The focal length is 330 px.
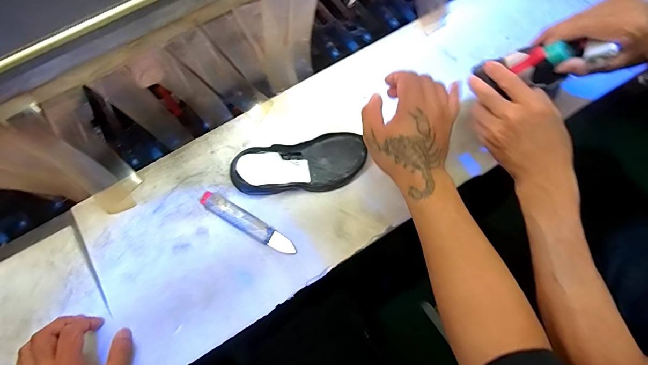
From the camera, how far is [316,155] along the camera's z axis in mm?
518

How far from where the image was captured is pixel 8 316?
1.544 feet

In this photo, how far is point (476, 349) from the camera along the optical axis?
32.4 cm

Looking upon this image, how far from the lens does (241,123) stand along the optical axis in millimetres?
556

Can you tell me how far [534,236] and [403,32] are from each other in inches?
16.28

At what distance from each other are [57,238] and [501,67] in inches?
26.61

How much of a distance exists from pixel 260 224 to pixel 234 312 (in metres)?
0.128

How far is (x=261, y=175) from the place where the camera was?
0.498 metres

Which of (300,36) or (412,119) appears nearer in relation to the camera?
(412,119)

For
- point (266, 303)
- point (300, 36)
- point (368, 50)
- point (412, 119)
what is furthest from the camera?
point (368, 50)

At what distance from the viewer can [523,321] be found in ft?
1.026

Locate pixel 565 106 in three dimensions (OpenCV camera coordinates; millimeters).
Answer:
(389, -123, 532)

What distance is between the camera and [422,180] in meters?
0.364

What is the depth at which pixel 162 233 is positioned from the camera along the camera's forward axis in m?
0.501

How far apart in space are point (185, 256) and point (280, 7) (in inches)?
14.80

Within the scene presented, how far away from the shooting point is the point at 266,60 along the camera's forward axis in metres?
0.512

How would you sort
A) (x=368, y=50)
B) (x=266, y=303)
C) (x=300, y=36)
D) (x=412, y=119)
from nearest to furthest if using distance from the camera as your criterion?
(x=412, y=119) < (x=266, y=303) < (x=300, y=36) < (x=368, y=50)

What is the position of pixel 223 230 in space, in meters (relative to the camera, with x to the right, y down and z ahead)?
(-0.152, 0.072, 0.501)

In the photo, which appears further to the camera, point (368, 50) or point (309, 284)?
point (368, 50)

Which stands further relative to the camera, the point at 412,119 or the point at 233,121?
the point at 233,121

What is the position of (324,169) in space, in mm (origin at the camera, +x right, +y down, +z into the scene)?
(1, -20, 514)

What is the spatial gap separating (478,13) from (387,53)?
7.83 inches

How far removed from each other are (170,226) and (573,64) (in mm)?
584
